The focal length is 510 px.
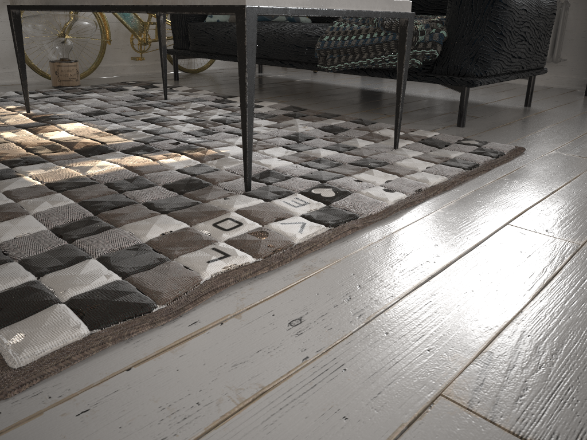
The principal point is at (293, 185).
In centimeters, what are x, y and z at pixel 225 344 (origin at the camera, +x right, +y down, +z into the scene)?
(-10, 23, 72)

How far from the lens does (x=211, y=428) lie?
1.89 feet

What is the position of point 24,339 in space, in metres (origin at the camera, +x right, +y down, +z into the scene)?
(-0.36, 0.21, 0.69)

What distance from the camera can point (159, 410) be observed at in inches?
23.4

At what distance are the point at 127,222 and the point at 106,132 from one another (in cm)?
95

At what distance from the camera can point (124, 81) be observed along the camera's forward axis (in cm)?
349

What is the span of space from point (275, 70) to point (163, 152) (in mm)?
2898

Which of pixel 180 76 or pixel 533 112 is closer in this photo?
pixel 533 112

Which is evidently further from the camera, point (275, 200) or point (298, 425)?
point (275, 200)

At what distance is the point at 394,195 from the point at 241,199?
1.26 ft

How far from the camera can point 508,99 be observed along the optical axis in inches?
121

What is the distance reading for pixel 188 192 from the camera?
1.28 m

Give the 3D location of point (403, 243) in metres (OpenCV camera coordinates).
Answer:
(0.23, 0.12, 1.05)

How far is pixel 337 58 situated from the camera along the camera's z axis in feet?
8.04

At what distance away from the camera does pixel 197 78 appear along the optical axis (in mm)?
3727

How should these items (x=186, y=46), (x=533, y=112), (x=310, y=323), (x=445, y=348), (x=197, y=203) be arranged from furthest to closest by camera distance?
1. (x=186, y=46)
2. (x=533, y=112)
3. (x=197, y=203)
4. (x=310, y=323)
5. (x=445, y=348)

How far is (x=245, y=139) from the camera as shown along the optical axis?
1240 mm

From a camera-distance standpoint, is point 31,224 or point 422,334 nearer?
point 422,334

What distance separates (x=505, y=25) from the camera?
6.92 ft

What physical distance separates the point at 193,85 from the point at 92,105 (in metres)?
0.99

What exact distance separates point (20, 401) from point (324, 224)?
0.65 metres

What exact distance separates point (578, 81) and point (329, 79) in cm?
176

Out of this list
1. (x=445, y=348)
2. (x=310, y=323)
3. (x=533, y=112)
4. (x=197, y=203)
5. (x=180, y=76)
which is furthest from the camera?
(x=180, y=76)
